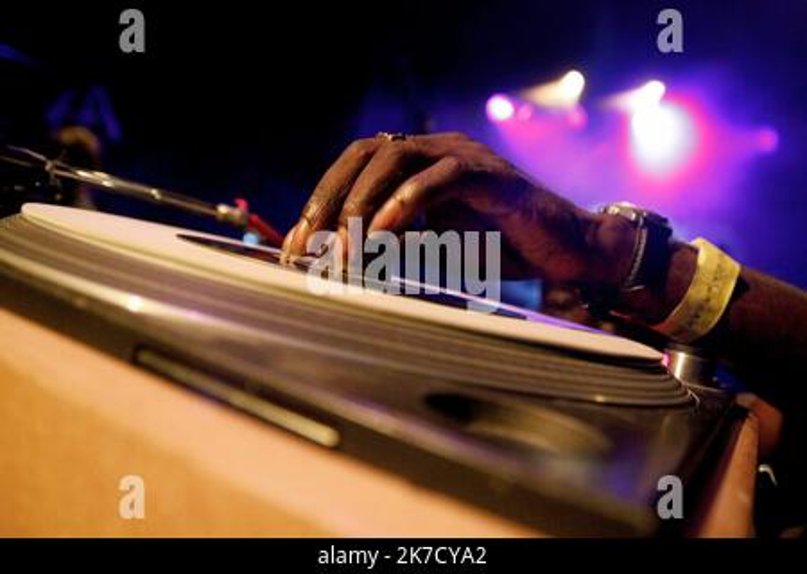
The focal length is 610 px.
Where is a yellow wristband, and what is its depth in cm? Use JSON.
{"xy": [703, 295], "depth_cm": 36.8}
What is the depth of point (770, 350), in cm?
39.0
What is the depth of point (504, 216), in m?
0.346
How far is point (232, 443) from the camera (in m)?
0.157
